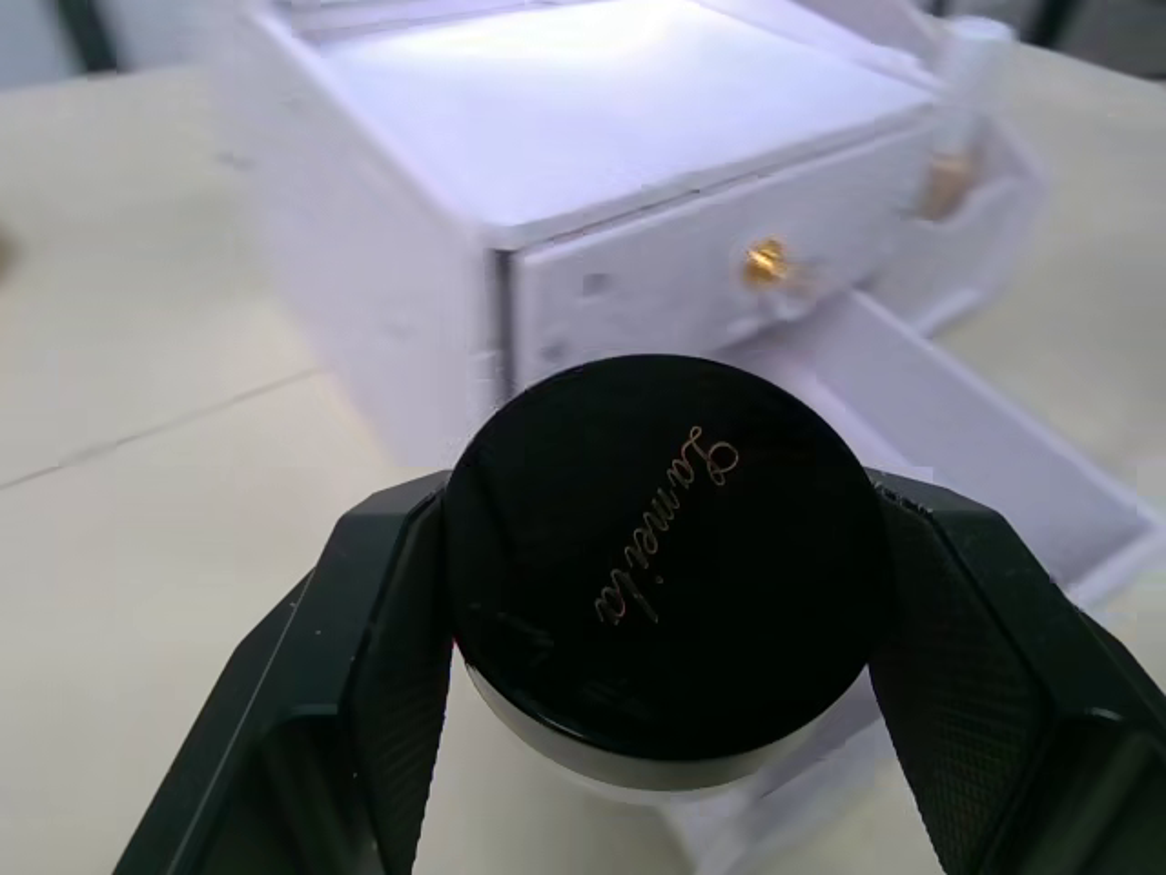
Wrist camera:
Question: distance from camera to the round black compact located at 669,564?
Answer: Around 7.6 cm

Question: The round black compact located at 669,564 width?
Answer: Around 4.7 cm

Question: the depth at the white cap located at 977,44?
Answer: Around 26.3 cm

